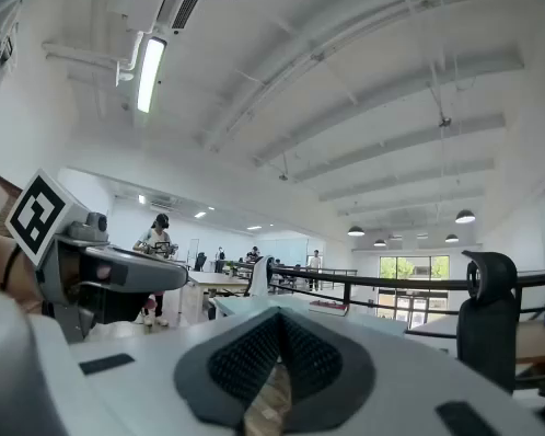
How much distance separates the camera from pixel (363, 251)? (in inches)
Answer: 236.3 inches
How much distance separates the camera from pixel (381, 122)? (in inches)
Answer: 99.7 inches
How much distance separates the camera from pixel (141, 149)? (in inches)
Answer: 116.5 inches
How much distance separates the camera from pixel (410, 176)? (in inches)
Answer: 142.9 inches
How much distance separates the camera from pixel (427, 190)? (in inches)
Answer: 149.2 inches
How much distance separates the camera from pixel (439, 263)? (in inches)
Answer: 167.6 inches
